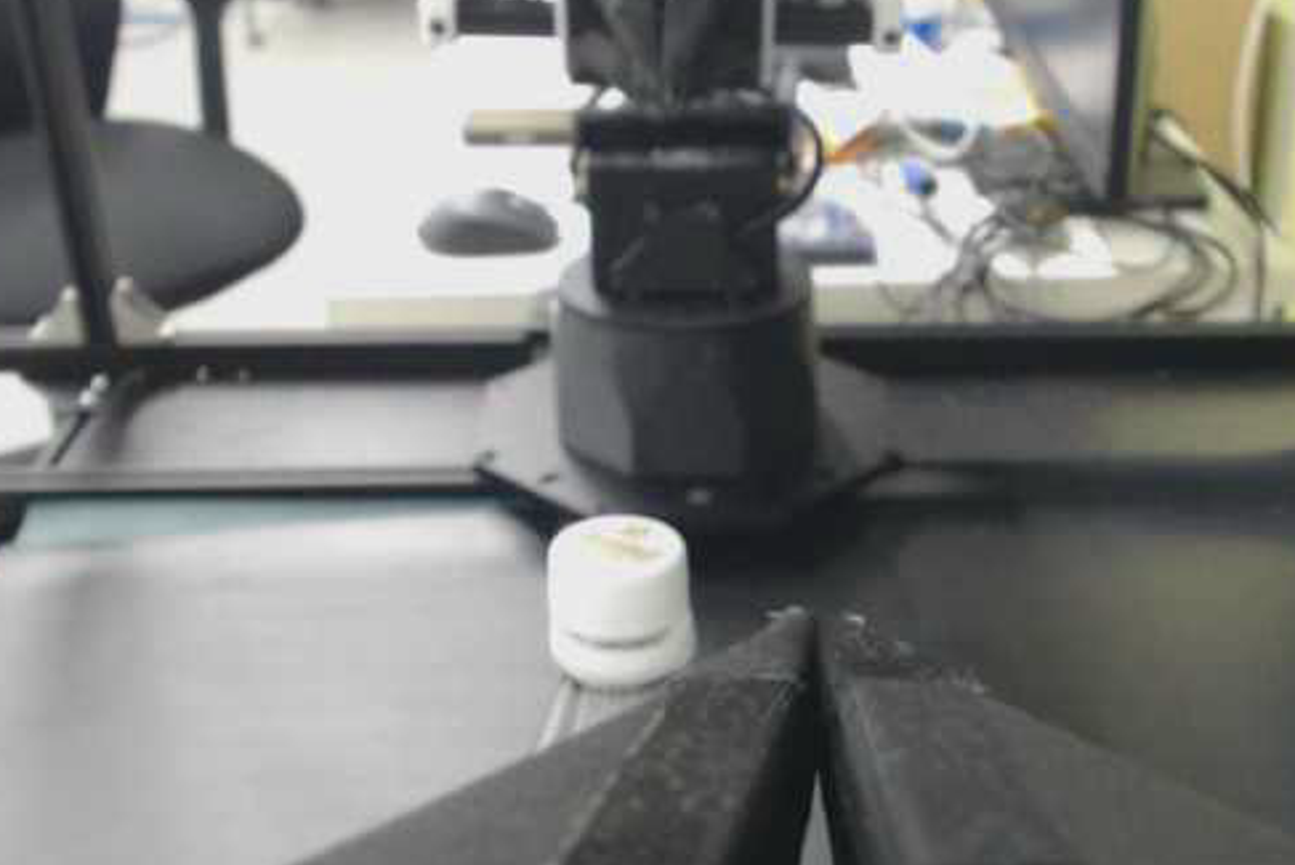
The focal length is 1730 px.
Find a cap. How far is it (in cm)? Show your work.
Position in the image: (620, 586)
Opposite edges: (613, 514), (625, 687)
Span in the image = sqrt((625 - 613)^2 + (687 - 514)^2) = 173 px
Actual span: about 3.9 cm
Distance = focal length * actual span / span in the image = 1730 * 3.9 / 173 = 39.0 cm
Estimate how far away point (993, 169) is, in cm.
125.4
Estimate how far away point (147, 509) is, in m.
0.79
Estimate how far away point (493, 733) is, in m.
0.65
